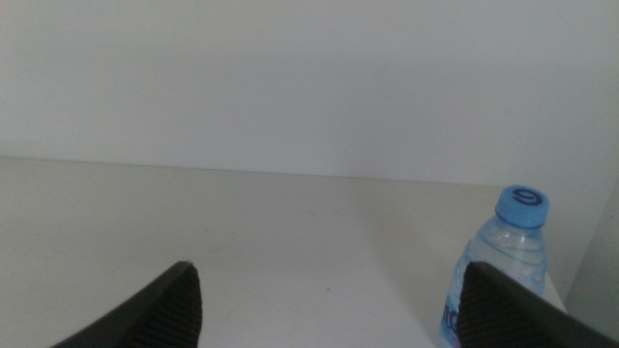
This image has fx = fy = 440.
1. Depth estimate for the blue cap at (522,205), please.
0.284 m
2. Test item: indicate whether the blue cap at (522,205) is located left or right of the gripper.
right
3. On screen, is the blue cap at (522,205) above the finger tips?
yes
